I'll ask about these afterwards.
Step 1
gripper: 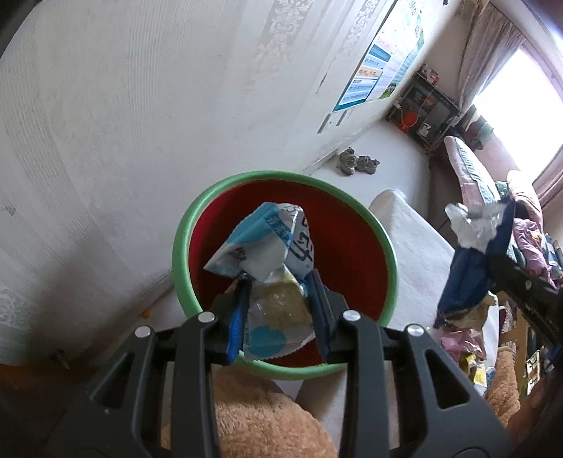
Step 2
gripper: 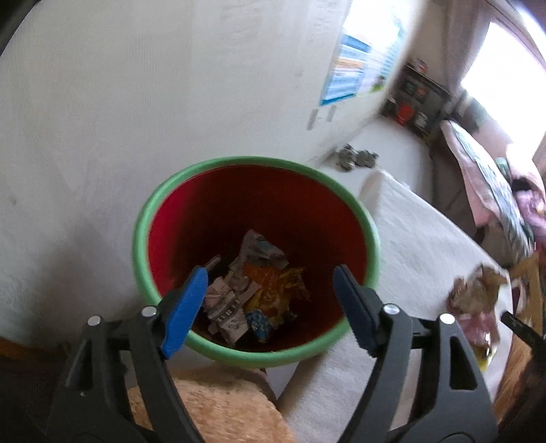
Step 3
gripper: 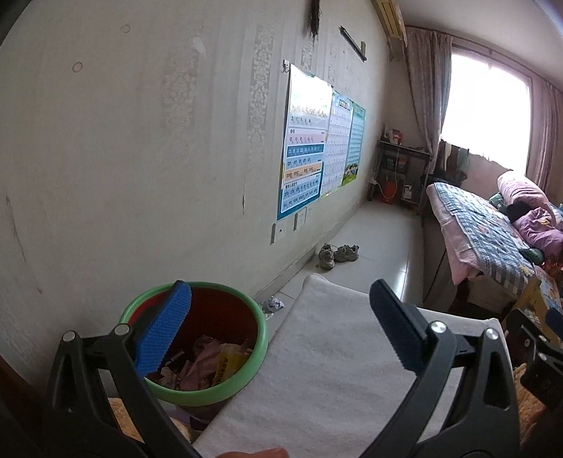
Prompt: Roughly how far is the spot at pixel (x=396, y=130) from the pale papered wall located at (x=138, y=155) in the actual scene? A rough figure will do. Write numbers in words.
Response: two hundred eighty-one centimetres

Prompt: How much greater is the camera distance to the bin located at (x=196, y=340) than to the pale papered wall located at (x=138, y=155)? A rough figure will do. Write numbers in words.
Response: five centimetres

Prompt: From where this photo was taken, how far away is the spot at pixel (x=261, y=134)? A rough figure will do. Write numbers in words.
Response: sixty-one centimetres

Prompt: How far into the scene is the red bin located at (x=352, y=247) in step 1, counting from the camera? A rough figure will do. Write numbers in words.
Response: twenty-nine centimetres

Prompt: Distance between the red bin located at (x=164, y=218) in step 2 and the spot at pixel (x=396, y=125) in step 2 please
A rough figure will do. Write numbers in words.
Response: two hundred forty-two centimetres

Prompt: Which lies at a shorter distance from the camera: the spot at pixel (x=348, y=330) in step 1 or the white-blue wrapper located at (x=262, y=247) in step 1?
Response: the spot at pixel (x=348, y=330) in step 1

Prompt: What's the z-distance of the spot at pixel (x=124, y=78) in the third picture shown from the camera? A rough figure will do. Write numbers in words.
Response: twenty-four centimetres

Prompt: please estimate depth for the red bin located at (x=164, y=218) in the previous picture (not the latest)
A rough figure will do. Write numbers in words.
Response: twenty-one centimetres

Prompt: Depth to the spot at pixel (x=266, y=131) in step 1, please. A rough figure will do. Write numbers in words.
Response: forty-two centimetres

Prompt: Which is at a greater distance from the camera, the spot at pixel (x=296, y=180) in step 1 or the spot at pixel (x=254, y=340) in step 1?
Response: the spot at pixel (x=296, y=180) in step 1

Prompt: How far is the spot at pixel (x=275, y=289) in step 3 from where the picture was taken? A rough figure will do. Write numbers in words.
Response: one hundred two centimetres

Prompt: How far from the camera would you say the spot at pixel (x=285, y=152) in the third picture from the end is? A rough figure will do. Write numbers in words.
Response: fifty-nine centimetres

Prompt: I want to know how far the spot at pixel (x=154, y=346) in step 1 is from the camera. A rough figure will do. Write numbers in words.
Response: six centimetres

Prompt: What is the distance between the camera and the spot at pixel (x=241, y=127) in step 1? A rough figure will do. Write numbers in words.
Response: thirty-four centimetres

